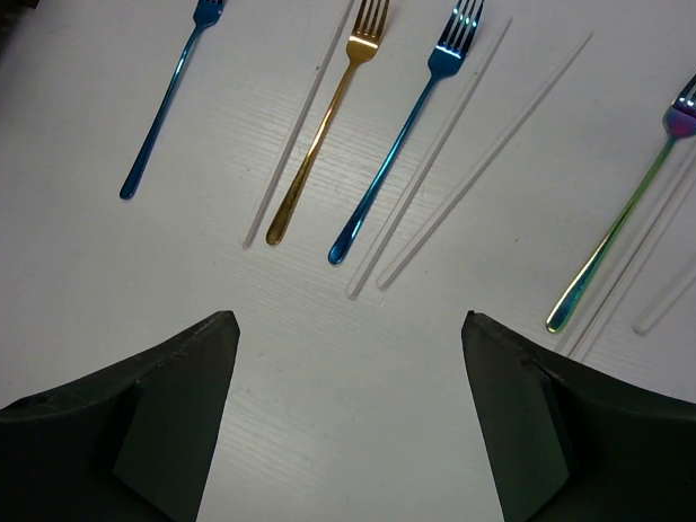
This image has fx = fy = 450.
[INFO] nearest pick (the iridescent green fork at (596, 259), the point at (608, 506)): The point at (608, 506).
[INFO] line length the point at (399, 201) to the gold metal fork at (328, 121): 83 millimetres.
[INFO] lens-to-gold metal fork at (328, 121) distance: 329 millimetres.
[INFO] the point at (475, 338) distance from viewpoint: 133 millimetres.
